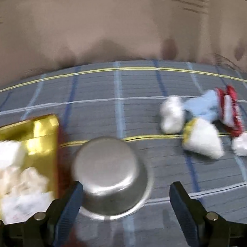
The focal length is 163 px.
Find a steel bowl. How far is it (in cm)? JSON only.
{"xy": [111, 176], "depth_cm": 18.5}
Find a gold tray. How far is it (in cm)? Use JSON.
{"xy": [9, 181], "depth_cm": 17.6}
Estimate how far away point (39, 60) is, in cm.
36.2
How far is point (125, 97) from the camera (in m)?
0.335
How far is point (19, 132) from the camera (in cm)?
24.8
